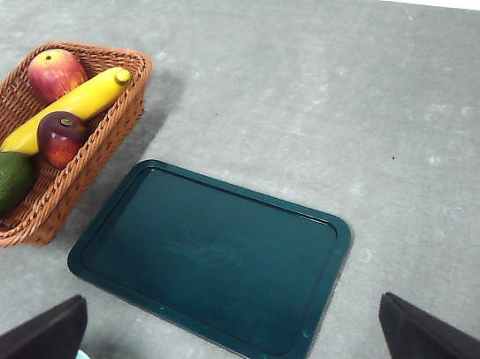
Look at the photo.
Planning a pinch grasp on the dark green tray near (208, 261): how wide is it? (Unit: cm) 16cm
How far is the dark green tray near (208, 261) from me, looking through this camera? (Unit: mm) 404mm
